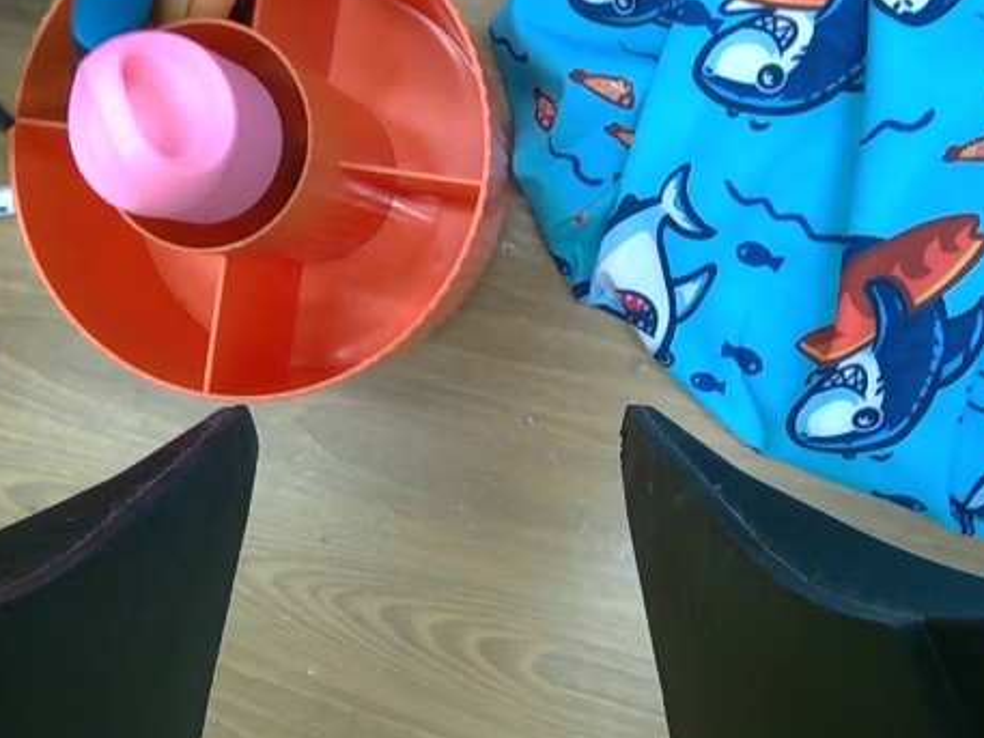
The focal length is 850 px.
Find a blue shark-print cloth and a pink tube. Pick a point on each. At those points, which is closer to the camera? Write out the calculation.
Blue shark-print cloth: pixel (823, 39), depth: about 27.6 cm
Pink tube: pixel (173, 125), depth: about 18.5 cm
Comparison: 18.5 < 27.6
Closer to the camera: pink tube
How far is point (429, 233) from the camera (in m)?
0.306
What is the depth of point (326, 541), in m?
0.348
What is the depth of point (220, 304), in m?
0.251
